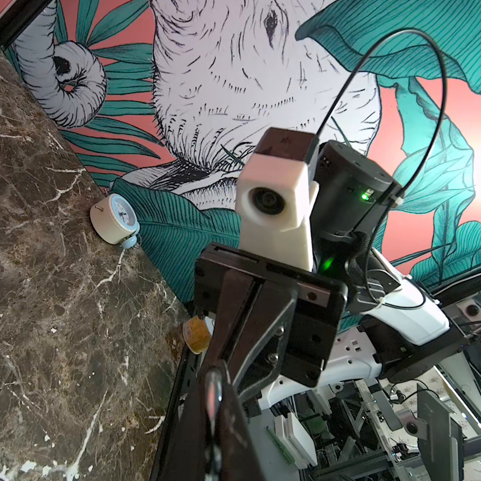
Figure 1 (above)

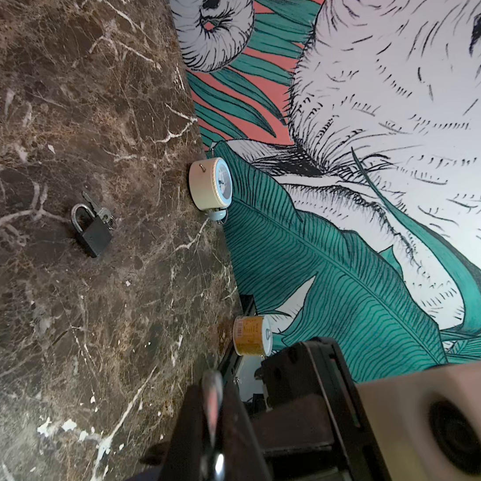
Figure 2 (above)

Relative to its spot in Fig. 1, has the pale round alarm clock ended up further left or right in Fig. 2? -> right
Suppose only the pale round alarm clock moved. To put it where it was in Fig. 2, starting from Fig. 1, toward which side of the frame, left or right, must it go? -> right
